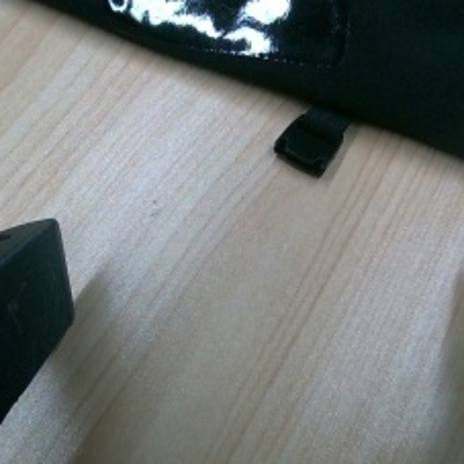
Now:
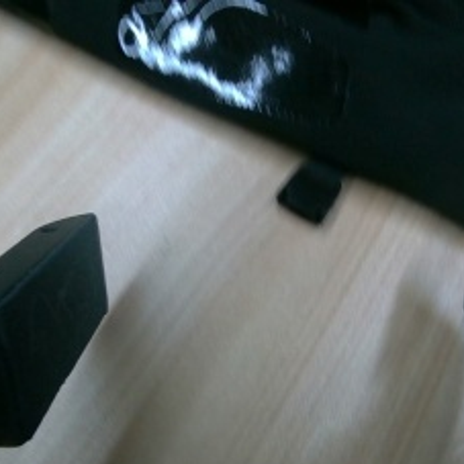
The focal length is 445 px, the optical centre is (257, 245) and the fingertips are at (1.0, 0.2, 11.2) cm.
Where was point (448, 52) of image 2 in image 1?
out of view
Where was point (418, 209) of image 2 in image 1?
[424, 152]
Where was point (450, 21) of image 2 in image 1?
out of view
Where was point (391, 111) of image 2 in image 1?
[394, 54]
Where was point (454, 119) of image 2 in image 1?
[459, 61]
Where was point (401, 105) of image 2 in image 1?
[405, 47]
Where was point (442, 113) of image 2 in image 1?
[446, 55]
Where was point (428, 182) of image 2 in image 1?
[434, 126]
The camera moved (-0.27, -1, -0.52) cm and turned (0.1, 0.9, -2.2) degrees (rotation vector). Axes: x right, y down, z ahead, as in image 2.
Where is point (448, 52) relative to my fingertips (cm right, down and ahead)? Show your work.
Match in image 1: out of view, so can't triangulate
Depth ≈ 12.7 cm
Right of the camera = (x - centre x) × depth / focal length = (448 - 257) × 12.7 / 445 = 5.5 cm
Down from the camera = (y - centre y) × depth / focal length = (52 - 245) × 12.7 / 445 = -5.5 cm
Offset = (right, down, depth) - fingertips = (5.5, -5.5, 12.7) - (1.0, 0.2, 11.2) = (4.5, -5.7, 1.5) cm
Between the fingers? no
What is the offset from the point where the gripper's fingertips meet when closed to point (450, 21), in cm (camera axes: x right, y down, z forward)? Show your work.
Match in image 1: out of view, so can't triangulate
Depth ≈ 13.0 cm
Right of the camera = (x - centre x) × depth / focal length = (450 - 257) × 13.0 / 445 = 5.6 cm
Down from the camera = (y - centre y) × depth / focal length = (21 - 245) × 13.0 / 445 = -6.5 cm
Offset = (right, down, depth) - fingertips = (5.6, -6.5, 13.0) - (1.0, 0.2, 11.2) = (4.6, -6.7, 1.8) cm
Between the fingers? no
